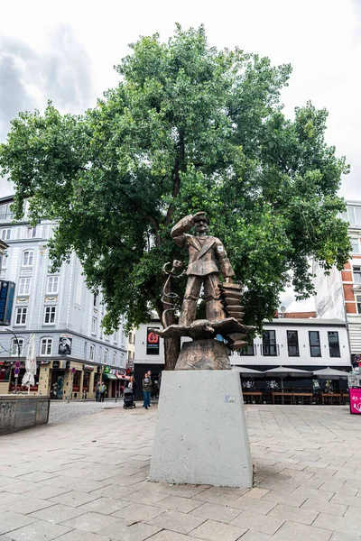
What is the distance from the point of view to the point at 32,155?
46.4ft

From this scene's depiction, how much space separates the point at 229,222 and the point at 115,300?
19.2 ft

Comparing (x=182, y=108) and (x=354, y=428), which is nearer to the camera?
(x=354, y=428)

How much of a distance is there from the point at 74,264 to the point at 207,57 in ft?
86.8

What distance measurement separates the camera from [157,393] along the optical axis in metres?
27.8

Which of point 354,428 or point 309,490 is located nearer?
point 309,490

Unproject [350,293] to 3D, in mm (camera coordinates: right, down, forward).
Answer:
(14575, 1972, 32031)

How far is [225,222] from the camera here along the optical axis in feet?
44.9

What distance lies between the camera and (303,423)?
12172 mm

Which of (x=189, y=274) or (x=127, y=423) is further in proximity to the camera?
(x=127, y=423)

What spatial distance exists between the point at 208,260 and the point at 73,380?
109 ft

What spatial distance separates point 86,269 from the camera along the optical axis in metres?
17.6

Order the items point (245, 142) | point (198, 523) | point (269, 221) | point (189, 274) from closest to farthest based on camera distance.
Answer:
point (198, 523) → point (189, 274) → point (269, 221) → point (245, 142)

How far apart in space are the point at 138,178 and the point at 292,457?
1089 centimetres

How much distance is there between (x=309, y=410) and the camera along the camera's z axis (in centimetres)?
1706

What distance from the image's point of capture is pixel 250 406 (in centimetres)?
1845

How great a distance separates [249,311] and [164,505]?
13063 millimetres

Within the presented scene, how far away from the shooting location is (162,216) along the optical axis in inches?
638

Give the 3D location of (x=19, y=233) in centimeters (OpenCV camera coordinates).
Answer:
(-1714, -389, 3978)

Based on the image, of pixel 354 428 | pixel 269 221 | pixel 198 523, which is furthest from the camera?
pixel 269 221

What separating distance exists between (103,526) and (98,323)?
41.3m

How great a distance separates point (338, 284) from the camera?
1310 inches

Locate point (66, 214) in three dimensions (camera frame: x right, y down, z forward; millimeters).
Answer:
(-4645, -2295, 15211)
